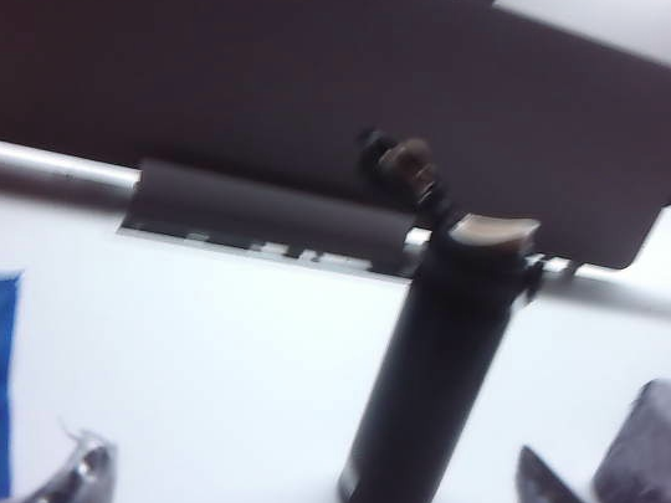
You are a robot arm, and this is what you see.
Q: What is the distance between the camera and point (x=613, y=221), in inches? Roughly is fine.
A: Somewhere near 35 in.
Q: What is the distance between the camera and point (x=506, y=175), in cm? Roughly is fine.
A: 82 cm, roughly.
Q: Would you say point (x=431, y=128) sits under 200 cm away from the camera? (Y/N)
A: Y.
